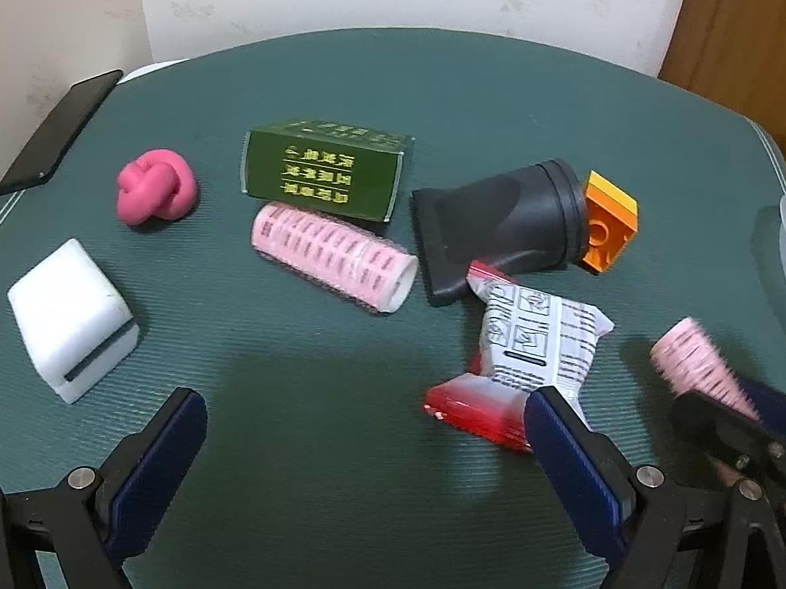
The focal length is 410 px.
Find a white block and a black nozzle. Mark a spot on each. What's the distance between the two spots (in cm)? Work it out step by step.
White block: pixel (77, 324), depth ≈ 12.5 cm
Black nozzle: pixel (521, 220), depth ≈ 16.2 cm
Difference across the image ≈ 18.0 cm
Depth difference = 16.2 - 12.5 = 3.7 cm
Distance = √(difference across the image² + depth difference²) = √(18.0² + 3.7²) = 18.4 cm
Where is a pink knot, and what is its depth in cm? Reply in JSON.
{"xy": [158, 184], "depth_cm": 19.1}
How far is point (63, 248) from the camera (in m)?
0.146
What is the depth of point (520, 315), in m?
0.141
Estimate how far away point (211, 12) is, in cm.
46.9
